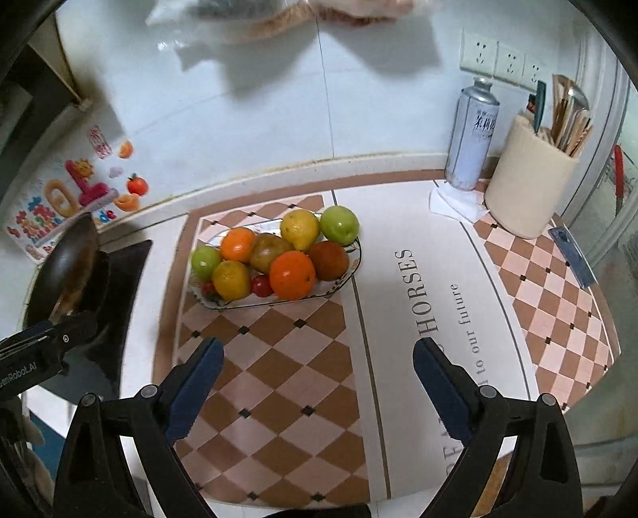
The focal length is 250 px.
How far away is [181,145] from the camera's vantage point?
1.296 feet

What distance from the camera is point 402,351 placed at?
290 millimetres

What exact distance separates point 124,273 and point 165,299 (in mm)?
172

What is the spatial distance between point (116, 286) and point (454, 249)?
2.244 feet

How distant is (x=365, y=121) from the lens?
0.416 m

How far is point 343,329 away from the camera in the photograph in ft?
1.046

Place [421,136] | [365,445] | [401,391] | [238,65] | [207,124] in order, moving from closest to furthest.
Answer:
[365,445], [401,391], [238,65], [207,124], [421,136]

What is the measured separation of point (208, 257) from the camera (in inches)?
13.79

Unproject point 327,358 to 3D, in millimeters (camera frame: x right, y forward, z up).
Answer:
(12, 298, -127)

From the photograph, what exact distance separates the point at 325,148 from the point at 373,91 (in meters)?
0.152

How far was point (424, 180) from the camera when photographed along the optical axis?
1.583 ft

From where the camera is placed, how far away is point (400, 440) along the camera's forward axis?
22.3cm

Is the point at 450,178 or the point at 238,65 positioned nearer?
the point at 238,65

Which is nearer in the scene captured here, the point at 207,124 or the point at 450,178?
the point at 207,124

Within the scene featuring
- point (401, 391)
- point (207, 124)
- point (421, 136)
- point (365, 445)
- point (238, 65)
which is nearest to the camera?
point (365, 445)

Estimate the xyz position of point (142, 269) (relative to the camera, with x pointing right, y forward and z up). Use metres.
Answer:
(-0.381, 0.433, -0.017)

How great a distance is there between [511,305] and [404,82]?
0.424 m

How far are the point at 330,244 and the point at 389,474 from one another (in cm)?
31.1

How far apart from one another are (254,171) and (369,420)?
487 millimetres

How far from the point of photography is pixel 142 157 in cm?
38.7

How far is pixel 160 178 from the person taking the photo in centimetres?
44.1

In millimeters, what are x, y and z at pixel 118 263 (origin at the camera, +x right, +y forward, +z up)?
(-488, 453, -3)

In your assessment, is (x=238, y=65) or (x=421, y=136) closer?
(x=238, y=65)
